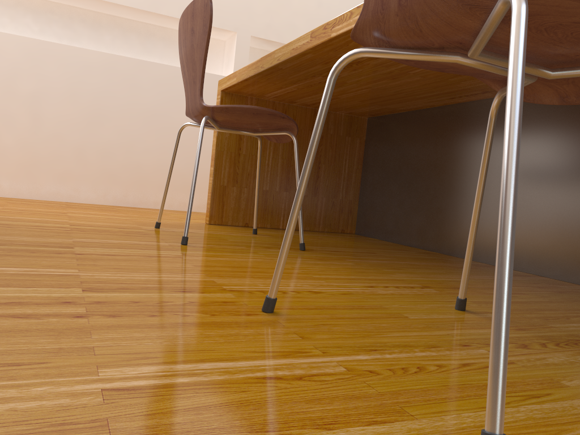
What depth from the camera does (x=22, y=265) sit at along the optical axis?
2.84 ft

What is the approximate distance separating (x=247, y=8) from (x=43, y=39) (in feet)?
3.68

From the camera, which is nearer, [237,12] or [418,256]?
[418,256]

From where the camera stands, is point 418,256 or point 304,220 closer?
point 418,256

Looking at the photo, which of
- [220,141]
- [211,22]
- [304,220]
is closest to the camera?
[211,22]

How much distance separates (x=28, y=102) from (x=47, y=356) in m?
2.39

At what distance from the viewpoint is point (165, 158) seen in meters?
2.79

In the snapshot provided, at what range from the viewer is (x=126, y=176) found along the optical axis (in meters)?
2.71

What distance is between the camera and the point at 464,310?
2.83 ft

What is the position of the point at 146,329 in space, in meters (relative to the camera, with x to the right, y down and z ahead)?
(-0.16, 0.13, 0.58)

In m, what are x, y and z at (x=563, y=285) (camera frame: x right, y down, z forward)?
(0.73, 0.18, 1.33)

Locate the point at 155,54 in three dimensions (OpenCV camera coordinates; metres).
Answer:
(-0.78, -0.95, 2.92)

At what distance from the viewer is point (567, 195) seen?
4.67 ft

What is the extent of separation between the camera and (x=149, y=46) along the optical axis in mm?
2908

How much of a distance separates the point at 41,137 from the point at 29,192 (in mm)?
282

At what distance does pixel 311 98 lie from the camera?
6.68ft

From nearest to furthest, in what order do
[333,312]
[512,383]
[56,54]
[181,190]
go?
[512,383] → [333,312] → [56,54] → [181,190]

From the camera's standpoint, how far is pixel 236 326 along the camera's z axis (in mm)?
626

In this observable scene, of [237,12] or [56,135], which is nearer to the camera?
[56,135]

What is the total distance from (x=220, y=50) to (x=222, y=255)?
217 cm

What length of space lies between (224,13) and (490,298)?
2394mm

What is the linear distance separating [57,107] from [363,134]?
154 cm

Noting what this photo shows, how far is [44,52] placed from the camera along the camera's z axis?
98.2 inches
